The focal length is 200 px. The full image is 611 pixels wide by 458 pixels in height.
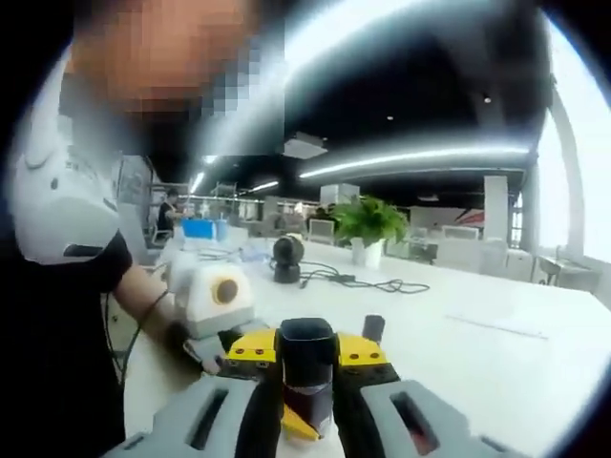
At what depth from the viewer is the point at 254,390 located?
0.053m

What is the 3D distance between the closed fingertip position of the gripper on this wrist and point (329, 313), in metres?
0.297

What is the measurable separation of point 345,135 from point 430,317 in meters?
3.734

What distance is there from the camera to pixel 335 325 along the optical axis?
1.154 ft

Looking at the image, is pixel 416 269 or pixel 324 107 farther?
pixel 324 107

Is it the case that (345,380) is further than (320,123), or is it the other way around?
(320,123)

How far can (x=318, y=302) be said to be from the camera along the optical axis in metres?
0.458

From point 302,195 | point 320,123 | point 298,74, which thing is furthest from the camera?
point 302,195

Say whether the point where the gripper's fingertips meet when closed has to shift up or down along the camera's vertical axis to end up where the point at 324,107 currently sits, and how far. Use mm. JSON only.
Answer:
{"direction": "up", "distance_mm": 2016}

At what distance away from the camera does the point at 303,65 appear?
1.726m

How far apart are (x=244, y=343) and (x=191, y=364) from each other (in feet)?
0.658

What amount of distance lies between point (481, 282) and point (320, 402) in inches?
32.34

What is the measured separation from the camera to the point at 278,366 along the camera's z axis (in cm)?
7.3

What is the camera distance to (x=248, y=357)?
7.4 centimetres

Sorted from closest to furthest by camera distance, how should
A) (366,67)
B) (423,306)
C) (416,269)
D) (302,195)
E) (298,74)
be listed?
(423,306) < (416,269) < (366,67) < (298,74) < (302,195)

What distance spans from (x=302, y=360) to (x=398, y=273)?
2.506 feet

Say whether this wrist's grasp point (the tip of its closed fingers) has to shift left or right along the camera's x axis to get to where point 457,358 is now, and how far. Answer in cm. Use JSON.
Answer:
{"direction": "right", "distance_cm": 20.9}

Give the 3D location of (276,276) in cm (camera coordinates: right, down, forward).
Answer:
(-11.7, 12.1, 60.0)

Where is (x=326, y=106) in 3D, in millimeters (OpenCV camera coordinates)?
(179, -1956, 2593)

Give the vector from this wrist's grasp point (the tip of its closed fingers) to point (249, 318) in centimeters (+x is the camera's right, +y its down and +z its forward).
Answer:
(-8.3, 3.5, 7.4)

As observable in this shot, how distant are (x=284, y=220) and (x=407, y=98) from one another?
4.191m

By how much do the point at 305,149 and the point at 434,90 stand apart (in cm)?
282.7

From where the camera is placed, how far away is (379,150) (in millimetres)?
3793

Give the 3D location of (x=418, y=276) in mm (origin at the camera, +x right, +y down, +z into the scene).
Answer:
(415, 160, 727)

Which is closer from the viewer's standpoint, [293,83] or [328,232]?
[293,83]

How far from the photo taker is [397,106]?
2280 millimetres

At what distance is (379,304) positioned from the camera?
0.456 meters
